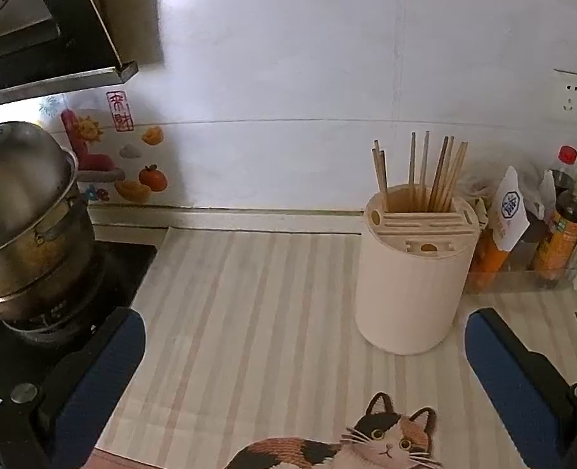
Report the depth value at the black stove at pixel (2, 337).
56.9 cm
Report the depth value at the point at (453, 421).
44.1 cm
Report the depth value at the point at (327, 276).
65.2 cm
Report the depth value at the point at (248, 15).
48.5 cm
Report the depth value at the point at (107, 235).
77.1 cm
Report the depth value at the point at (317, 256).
69.0 cm
